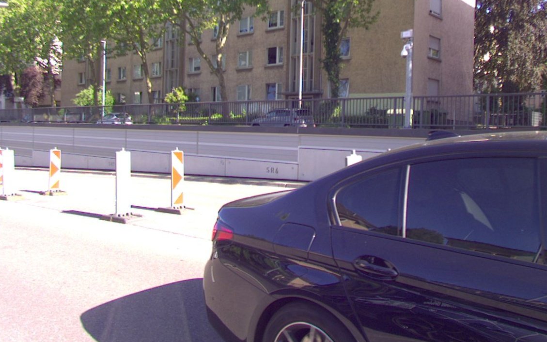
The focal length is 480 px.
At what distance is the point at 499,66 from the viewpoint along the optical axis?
38.6m

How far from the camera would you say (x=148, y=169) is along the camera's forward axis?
79.6 feet

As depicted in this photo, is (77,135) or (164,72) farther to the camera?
(164,72)

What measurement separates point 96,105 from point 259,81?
16.8 metres

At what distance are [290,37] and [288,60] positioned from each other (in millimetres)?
1713

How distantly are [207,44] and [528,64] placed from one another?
2677cm

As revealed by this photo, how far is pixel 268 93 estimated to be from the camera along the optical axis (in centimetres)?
3780

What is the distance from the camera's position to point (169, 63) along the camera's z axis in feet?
151

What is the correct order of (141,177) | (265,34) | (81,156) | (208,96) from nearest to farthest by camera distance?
1. (141,177)
2. (81,156)
3. (265,34)
4. (208,96)

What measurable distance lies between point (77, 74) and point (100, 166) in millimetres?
36839

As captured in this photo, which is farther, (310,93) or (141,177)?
(310,93)

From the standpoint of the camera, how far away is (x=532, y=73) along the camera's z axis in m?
39.4

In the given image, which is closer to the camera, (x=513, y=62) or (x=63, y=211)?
(x=63, y=211)

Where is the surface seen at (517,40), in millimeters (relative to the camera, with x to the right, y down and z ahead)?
(20172, -10461, 38535)

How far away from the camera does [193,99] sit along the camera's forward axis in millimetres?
41958

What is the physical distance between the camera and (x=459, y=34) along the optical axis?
33.8 metres

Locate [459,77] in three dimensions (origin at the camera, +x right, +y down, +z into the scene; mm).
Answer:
(13471, -6570, 34133)

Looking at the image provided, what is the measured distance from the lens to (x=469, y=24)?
3514cm

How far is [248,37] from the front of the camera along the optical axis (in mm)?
38777

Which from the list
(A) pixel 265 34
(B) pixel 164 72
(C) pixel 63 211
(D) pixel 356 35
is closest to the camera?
(C) pixel 63 211

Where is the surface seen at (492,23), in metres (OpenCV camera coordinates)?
(20.06, -13.07, 42.43)

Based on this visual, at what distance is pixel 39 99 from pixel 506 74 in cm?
5700

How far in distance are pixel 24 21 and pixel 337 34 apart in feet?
105
